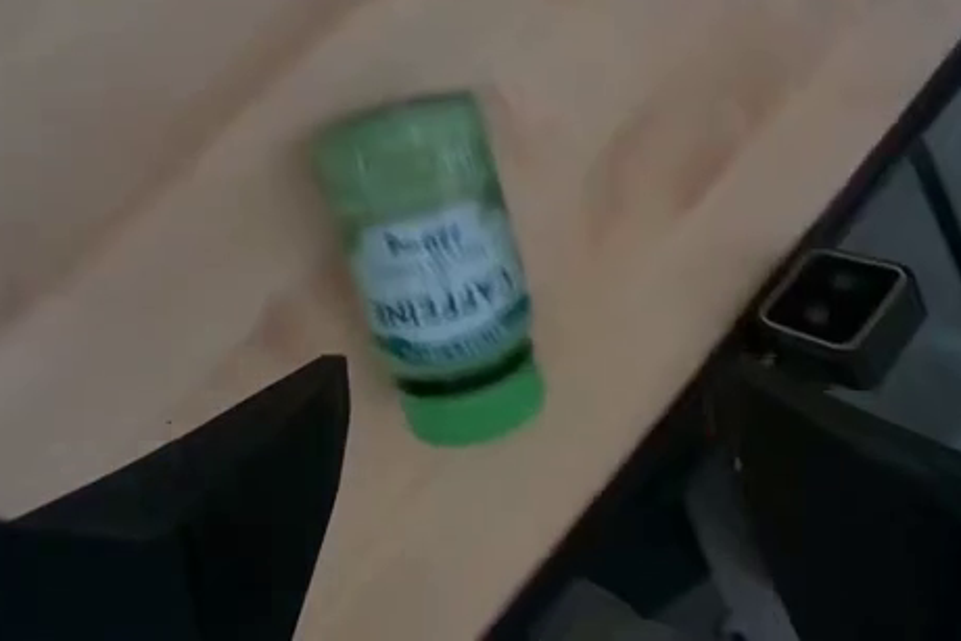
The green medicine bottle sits 17.0 centimetres from the camera.
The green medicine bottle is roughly 4.4 centimetres across.
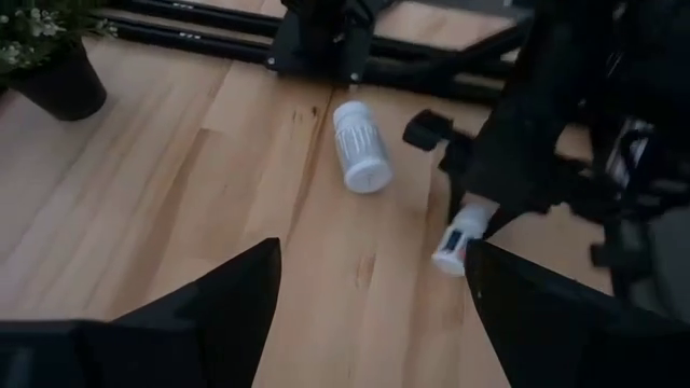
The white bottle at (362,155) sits 35.2 centimetres from the camera.
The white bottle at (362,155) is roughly 4.6 centimetres across.
